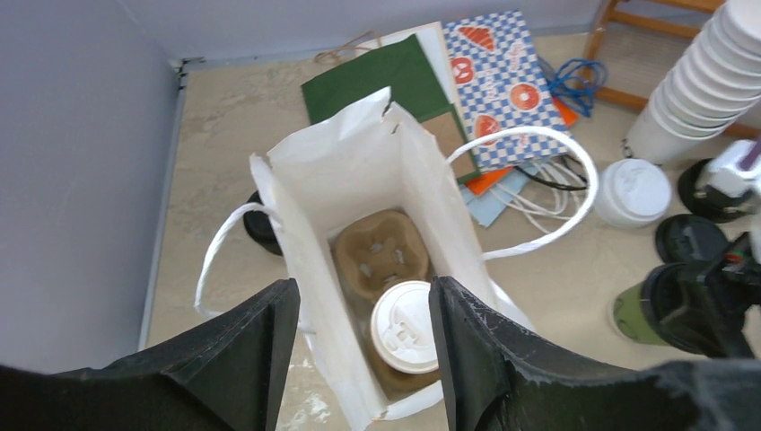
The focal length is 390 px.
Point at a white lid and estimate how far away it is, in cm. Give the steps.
Pixel: (400, 321)
Edges: (397, 284), (406, 371)
Apparent span = sqrt((406 - 397)^2 + (371 - 284)^2) = 87 px
True span: about 8.2 cm
Distance = focal length * true span / apparent span = 390 * 8.2 / 87 = 36.8 cm
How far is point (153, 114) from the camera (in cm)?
62.6
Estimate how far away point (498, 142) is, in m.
0.545
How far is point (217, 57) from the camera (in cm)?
69.3
